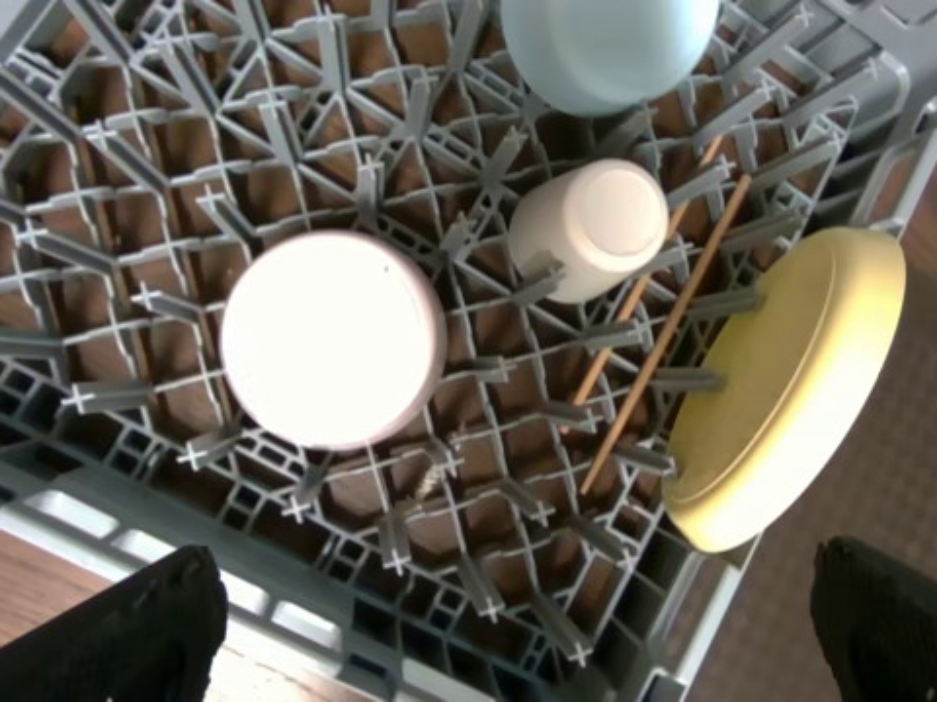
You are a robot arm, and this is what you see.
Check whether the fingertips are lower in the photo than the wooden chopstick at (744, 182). yes
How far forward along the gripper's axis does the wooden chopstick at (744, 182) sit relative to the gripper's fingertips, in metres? 0.367
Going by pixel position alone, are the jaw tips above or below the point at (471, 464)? below
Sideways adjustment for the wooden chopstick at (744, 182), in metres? 0.161 to the right
